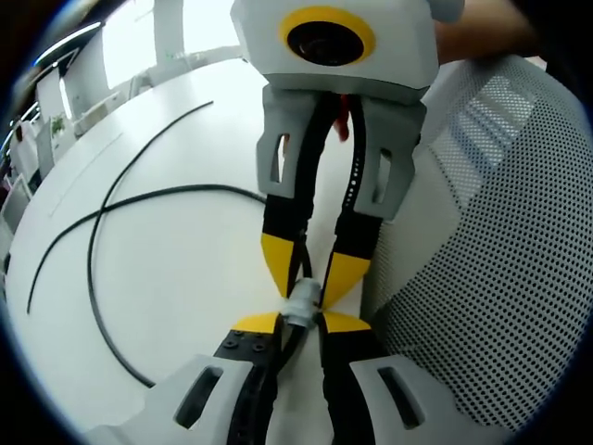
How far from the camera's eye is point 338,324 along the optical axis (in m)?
0.088

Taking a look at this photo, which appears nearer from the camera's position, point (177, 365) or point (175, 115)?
point (177, 365)

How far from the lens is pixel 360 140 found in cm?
9.0

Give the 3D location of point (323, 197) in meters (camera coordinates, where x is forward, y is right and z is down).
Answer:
(0.193, 0.024, -0.025)

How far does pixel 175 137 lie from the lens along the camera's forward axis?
0.882ft

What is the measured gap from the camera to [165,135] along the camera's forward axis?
276mm

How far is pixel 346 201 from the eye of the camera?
0.318 feet

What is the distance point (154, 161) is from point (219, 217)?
17.8 centimetres

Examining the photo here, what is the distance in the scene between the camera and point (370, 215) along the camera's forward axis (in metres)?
0.092

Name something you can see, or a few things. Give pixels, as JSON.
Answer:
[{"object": "small pale cable gland", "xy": [301, 300]}]

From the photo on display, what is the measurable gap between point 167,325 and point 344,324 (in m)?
0.124

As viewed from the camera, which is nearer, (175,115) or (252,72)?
(175,115)

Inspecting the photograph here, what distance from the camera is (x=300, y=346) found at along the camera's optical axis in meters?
0.110

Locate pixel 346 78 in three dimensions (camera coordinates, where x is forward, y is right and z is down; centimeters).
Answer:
(6.1, 1.9, -5.8)

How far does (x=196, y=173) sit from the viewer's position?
0.678 ft

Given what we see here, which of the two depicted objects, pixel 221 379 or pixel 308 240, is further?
pixel 308 240

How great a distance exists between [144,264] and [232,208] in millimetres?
102

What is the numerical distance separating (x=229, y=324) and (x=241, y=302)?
0.059 ft
